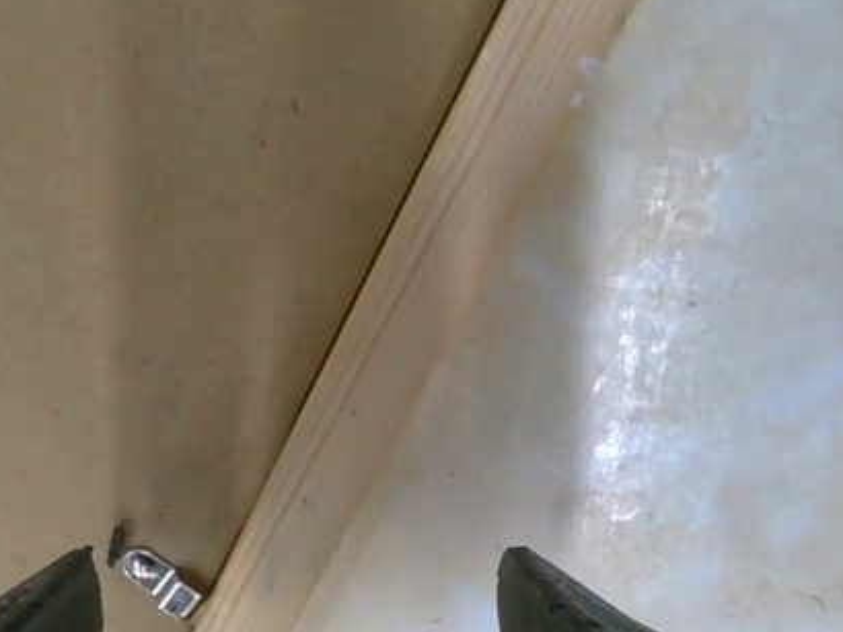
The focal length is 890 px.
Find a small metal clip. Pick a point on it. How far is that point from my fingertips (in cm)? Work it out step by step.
Where the fingertips would meet: at (299, 565), depth ≈ 14.9 cm
Small metal clip: at (155, 579), depth ≈ 17.4 cm
Ahead = object depth - fingertip depth = 17.4 - 14.9 = 2.5 cm
Right of the fingertips ≈ -2.9 cm
Down from the fingertips ≈ 0.6 cm
Distance = √(ahead² + right² + down²) = √(2.5² + (-2.9)² + 0.6²) = 3.9 cm
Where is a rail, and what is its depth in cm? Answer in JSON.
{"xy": [416, 293], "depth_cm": 14.7}
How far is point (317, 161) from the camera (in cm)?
14.1
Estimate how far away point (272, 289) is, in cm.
15.0
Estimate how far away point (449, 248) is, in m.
0.144
